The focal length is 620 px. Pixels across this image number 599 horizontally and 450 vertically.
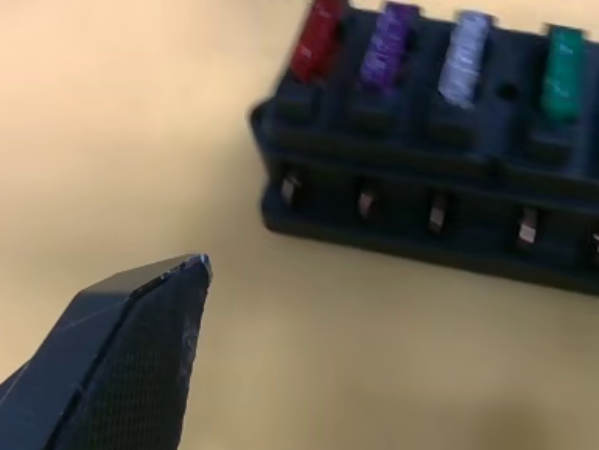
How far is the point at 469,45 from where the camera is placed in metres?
0.11

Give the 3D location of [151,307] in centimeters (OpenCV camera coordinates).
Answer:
(-1.8, 1.0, 7.9)

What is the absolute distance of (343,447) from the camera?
0.12 meters

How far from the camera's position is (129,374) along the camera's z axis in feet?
0.24

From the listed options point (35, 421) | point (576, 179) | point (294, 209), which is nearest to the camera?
point (35, 421)

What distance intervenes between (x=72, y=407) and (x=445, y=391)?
3.05 inches

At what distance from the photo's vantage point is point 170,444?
0.273 ft

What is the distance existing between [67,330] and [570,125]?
0.09 metres

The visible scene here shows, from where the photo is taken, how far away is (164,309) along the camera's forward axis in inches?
3.29

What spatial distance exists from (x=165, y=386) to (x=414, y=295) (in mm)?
65

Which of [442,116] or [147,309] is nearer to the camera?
[147,309]

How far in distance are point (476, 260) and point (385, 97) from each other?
0.04 m

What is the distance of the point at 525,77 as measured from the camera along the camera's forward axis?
0.12 meters

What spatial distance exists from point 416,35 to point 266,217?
0.163ft

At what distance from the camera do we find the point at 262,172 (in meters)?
0.15

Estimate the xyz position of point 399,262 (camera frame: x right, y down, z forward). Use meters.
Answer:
(0.023, 0.008, 0.136)

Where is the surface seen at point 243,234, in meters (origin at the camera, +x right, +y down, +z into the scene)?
(-0.013, 0.002, 0.144)

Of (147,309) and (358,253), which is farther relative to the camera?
(358,253)

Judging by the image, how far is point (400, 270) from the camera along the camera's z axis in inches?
5.32

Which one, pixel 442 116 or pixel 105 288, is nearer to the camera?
pixel 105 288

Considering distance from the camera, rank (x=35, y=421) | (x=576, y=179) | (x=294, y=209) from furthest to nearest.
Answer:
(x=294, y=209)
(x=576, y=179)
(x=35, y=421)

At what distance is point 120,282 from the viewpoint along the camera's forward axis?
83 mm

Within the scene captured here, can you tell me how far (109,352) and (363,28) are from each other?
8.8 cm
